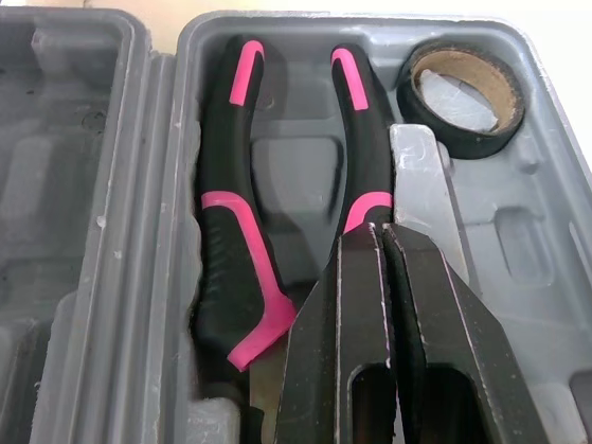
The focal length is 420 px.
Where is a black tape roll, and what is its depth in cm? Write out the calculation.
Position in the image: (462, 101)
Edges: (410, 57), (512, 135)
Size in pixels = √((512 − 410)² + (135 − 57)²) = 128 px
Physical size ≈ 3.9 cm
Distance from the camera = focal length × physical size ÷ size in pixels = 420 × 3.9 ÷ 128 = 12.8 cm
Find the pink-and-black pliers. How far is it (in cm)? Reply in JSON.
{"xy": [232, 246], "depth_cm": 9.6}
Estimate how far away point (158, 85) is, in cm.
10.9
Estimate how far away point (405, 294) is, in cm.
6.8
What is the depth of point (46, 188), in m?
0.110
